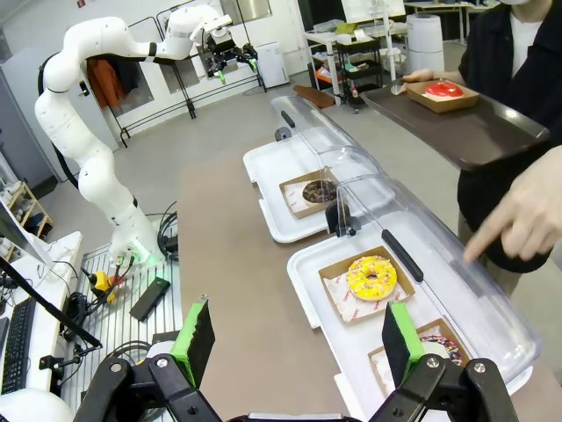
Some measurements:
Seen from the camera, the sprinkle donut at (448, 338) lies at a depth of 0.450 m.
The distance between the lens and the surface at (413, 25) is 2.605 m.
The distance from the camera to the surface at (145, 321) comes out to 0.835 m.
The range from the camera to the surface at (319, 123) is 0.765 m.
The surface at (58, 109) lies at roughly 0.668 m from the camera.
